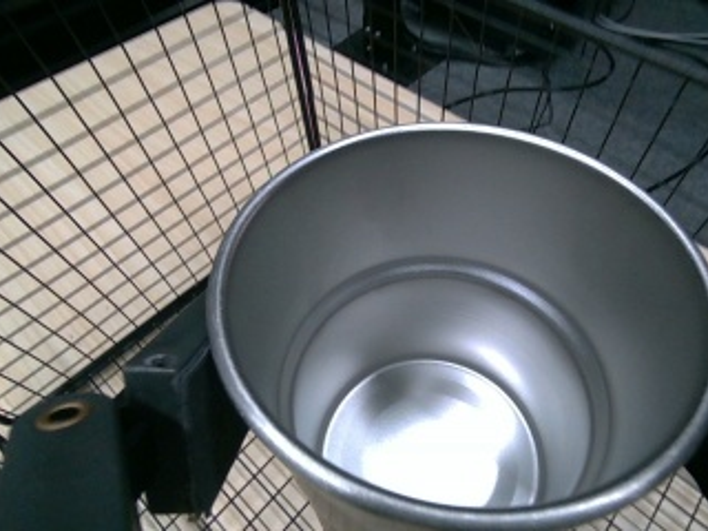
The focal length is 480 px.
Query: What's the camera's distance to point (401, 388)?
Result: 5 inches
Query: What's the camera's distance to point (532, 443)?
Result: 4 inches
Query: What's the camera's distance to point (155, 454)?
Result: 3 inches
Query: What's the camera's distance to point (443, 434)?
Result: 5 inches
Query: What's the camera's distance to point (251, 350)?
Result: 3 inches
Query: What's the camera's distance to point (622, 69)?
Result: 56 inches
